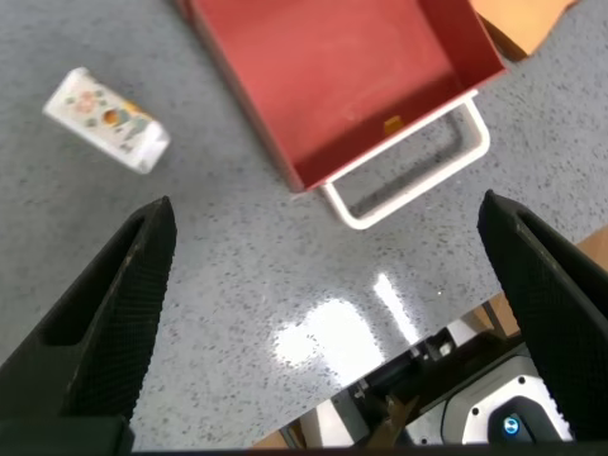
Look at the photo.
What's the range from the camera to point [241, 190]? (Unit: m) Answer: 0.356 metres.
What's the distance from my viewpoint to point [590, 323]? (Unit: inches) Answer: The camera is 3.1 inches from point [590, 323].
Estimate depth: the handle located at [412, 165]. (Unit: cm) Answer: I'd say 37.9 centimetres.
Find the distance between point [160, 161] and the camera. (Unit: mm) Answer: Approximately 346 millimetres.
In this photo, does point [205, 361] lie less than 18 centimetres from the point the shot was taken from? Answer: nope
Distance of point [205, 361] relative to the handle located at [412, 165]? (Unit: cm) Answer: It comes to 25.4 centimetres.
